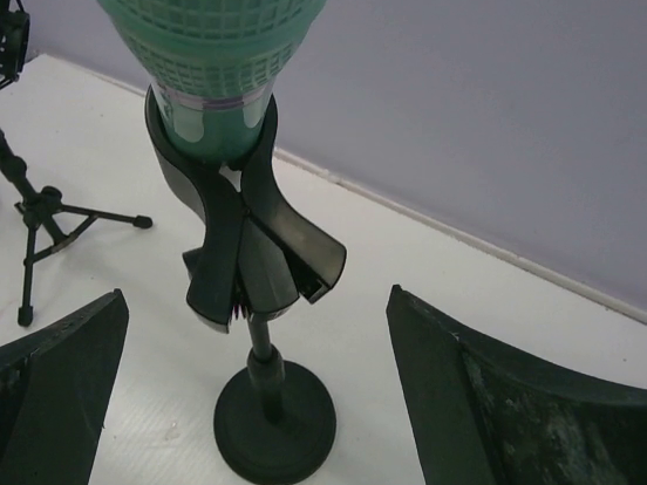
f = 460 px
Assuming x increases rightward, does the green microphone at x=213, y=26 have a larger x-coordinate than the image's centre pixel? no
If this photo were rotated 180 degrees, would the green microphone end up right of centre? yes
